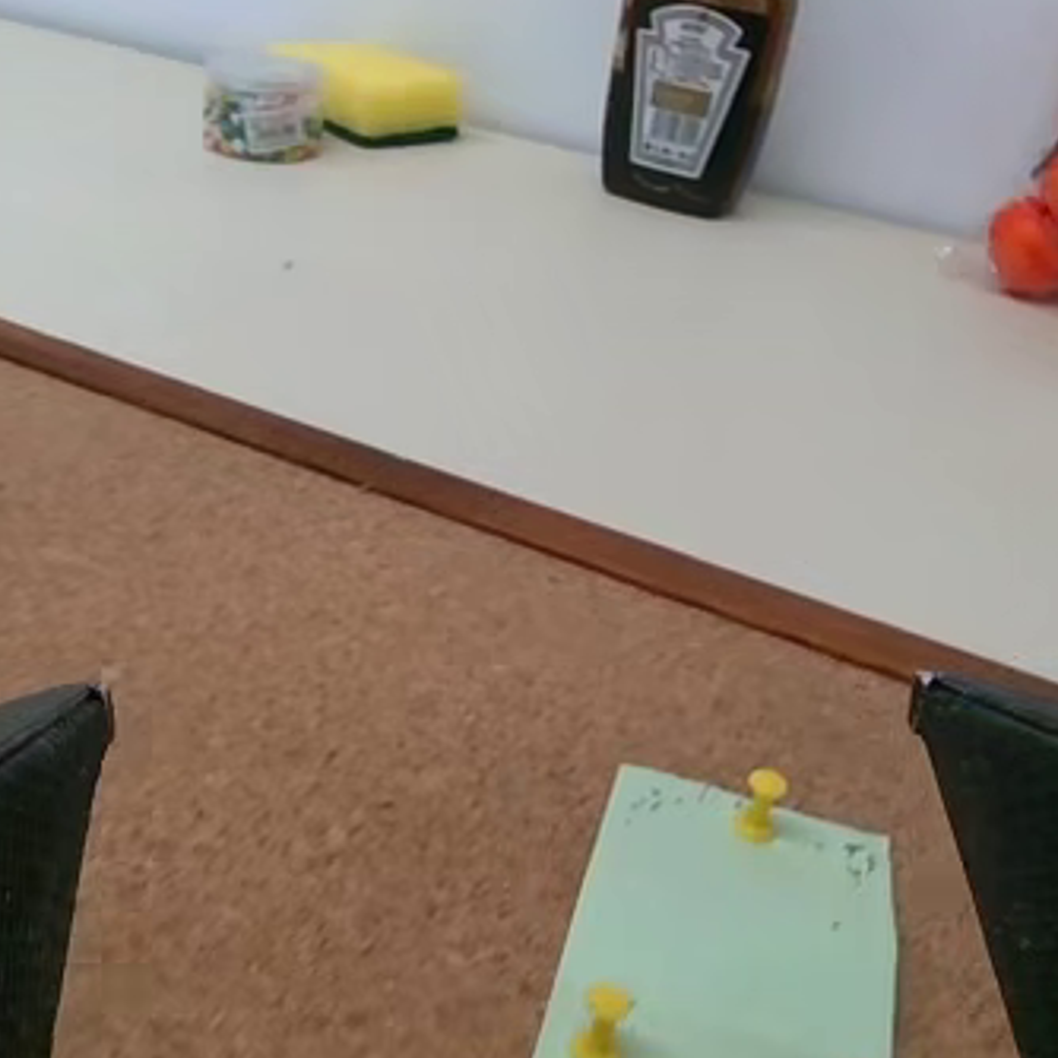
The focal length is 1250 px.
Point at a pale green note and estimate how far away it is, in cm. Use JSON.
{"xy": [723, 958], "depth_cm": 20.0}
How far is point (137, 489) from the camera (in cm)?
31.2
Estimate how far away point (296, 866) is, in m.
0.209
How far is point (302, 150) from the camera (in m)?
0.638
